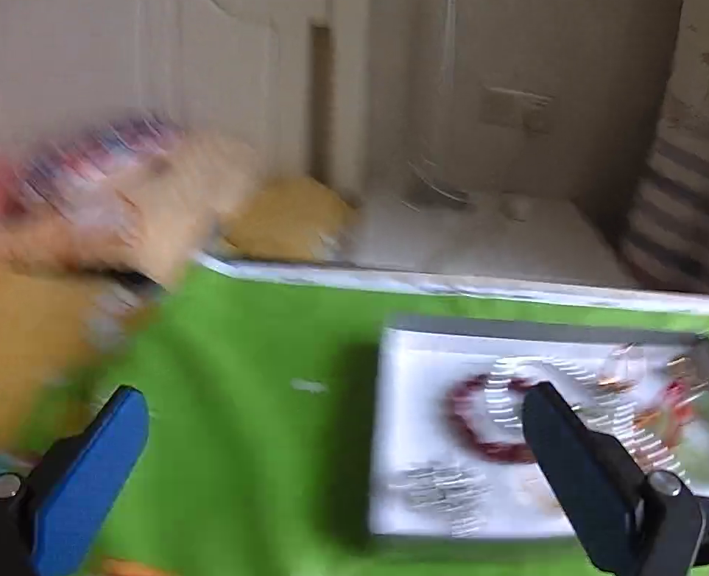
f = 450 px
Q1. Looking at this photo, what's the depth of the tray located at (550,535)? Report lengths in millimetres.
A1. Looks like 179 millimetres.

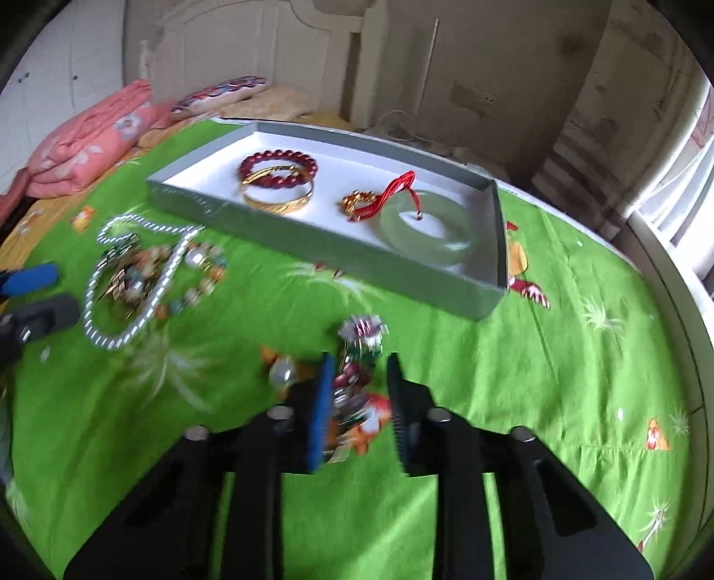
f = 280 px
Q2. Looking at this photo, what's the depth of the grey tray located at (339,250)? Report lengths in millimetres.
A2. Looks like 157 millimetres.

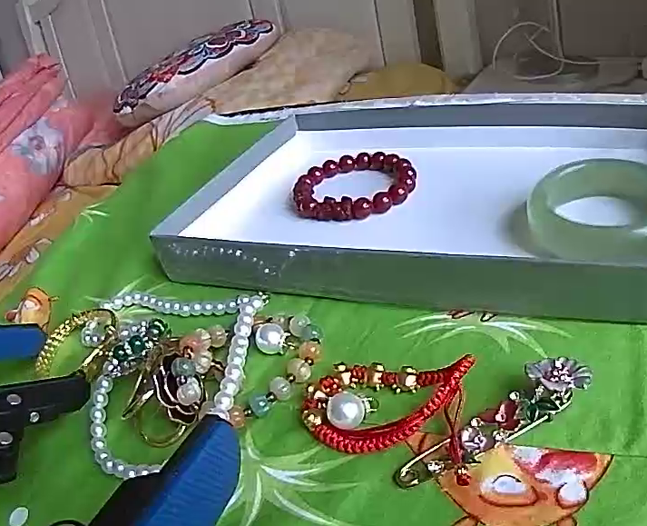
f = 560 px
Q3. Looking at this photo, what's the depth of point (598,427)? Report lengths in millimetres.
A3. Looks like 166 millimetres.

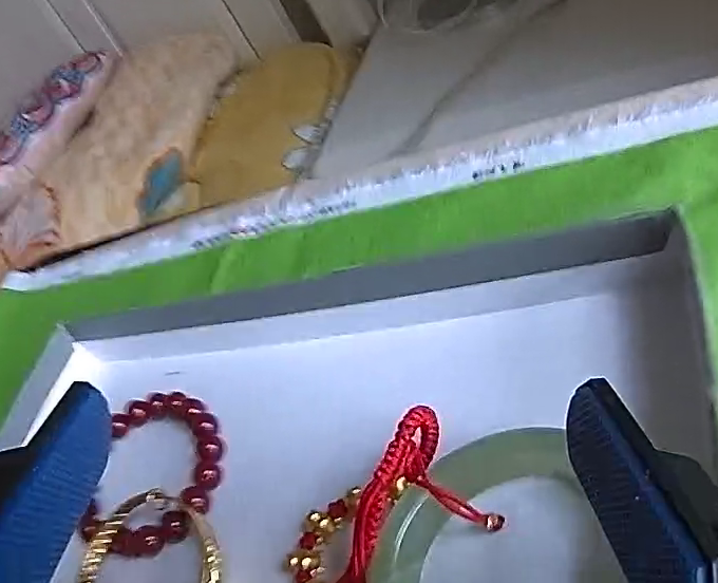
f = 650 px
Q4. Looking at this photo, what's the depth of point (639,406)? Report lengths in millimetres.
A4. Looks like 174 millimetres.

